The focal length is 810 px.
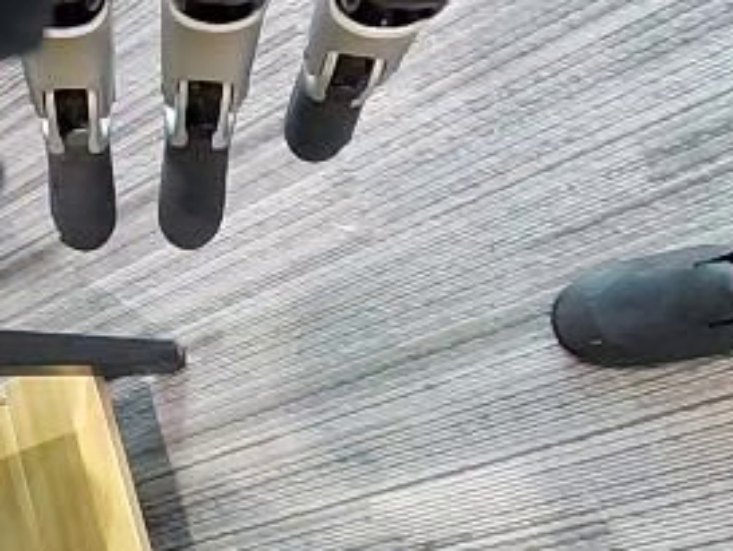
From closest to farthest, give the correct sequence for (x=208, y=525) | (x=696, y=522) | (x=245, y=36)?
(x=245, y=36) → (x=696, y=522) → (x=208, y=525)

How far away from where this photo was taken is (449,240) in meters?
0.604

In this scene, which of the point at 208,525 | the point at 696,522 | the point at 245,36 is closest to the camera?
the point at 245,36

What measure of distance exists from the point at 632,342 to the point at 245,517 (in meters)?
0.299

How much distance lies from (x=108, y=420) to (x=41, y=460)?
2.46 inches

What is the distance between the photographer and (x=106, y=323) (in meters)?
0.683

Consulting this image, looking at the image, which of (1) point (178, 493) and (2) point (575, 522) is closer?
(2) point (575, 522)

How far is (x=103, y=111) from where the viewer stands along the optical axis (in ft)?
0.482

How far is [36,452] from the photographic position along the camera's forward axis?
570 mm

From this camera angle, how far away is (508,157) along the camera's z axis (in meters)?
0.597

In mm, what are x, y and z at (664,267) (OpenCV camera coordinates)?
(169, -5, 545)

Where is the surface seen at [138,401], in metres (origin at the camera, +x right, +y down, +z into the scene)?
(-0.191, 0.108, 0.667)

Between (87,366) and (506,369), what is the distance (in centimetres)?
28.4

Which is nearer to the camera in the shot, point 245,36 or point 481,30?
point 245,36

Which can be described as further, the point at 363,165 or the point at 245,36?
the point at 363,165

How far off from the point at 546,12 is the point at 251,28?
501 mm

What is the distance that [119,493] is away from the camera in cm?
55.7

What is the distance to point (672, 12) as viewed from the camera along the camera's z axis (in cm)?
57.7

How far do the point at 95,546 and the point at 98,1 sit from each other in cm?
51.7

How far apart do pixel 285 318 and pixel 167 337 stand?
106 mm

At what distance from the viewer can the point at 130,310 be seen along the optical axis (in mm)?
676

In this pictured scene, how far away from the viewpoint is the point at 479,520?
58.4 centimetres

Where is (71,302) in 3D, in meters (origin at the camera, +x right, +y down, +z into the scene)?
(-0.263, 0.024, 0.695)
